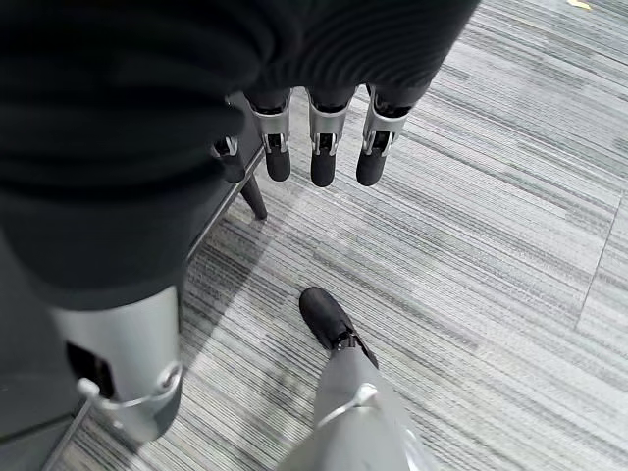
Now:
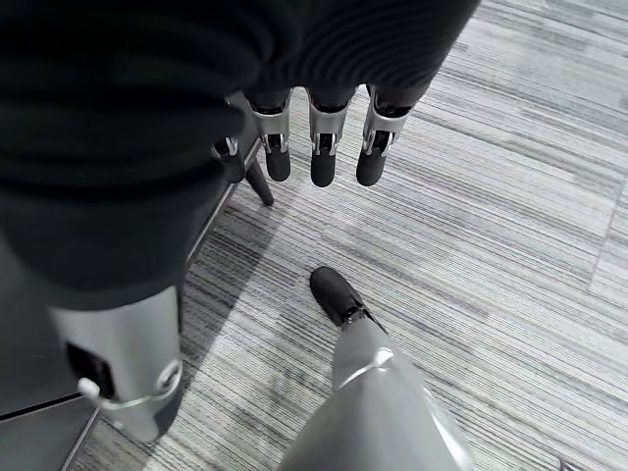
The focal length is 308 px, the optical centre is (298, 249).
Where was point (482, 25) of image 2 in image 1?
[484, 55]
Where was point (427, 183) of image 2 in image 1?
[422, 207]
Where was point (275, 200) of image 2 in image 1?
[268, 214]
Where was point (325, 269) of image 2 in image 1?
[316, 289]
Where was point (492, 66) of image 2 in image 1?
[491, 97]
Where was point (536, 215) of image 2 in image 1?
[528, 248]
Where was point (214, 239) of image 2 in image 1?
[202, 250]
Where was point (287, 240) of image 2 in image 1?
[279, 257]
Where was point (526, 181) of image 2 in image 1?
[520, 213]
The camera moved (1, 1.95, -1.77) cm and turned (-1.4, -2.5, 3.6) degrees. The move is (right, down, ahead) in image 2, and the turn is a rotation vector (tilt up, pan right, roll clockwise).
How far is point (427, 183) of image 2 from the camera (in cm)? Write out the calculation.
In image 1: (422, 207)
Lens distortion: small
Corrected for the turn = (422, 207) rotated by (1.4, 2.5, -3.6) degrees = (435, 190)
Parallax in x = 435 - 427 = 8 px, too small to triangulate
Depth by eye: about 61.1 cm
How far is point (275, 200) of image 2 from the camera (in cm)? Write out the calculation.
In image 1: (268, 214)
Lens distortion: small
Corrected for the turn = (268, 214) rotated by (1.4, 2.5, -3.6) degrees = (279, 208)
Parallax in y = 208 - 200 = 8 px, too small to triangulate
Depth by eye: about 64.2 cm
